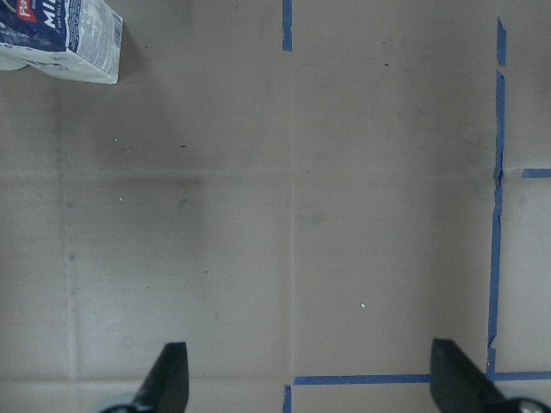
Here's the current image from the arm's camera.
Operator: Give me the side offset to the milk at (61, 39), measured from the fingertips. Answer in mm.
Robot: Around 184 millimetres to the left.
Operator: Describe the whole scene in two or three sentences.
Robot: A camera looks down on a flat, brownish-grey surface marked with strips of blue tape, mostly along the right side and bottom. A blue and white carton is partly visible in the top-left corner. Two dark gripper fingers reach in from the bottom edge.
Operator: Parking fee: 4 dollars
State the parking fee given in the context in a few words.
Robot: 4 dollars
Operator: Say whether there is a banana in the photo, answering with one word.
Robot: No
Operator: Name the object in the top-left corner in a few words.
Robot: A blue and white carton
Operator: Going 300 millimetres along the direction the fingers point: short of the milk at (61, 39) still? Answer yes or no.
Robot: No.
